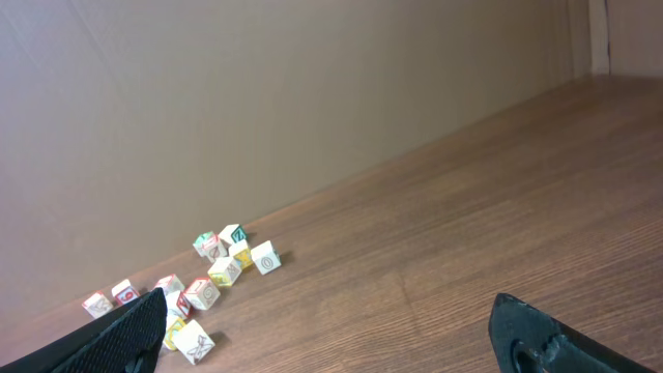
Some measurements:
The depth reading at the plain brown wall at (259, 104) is 57.3 centimetres.
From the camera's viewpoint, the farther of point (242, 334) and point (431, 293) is point (242, 334).
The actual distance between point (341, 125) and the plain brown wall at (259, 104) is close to 14.7 centimetres.
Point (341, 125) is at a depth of 60.1 centimetres.
